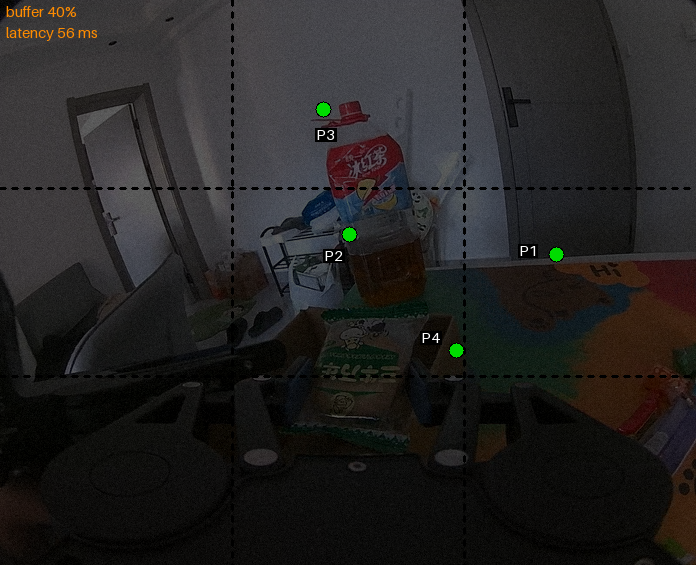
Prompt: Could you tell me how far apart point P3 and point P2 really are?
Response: 1.73 m.

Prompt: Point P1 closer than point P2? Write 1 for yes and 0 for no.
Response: 0

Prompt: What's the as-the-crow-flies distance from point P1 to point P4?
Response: 1.92 m.

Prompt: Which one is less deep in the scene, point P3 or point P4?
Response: Point P4.

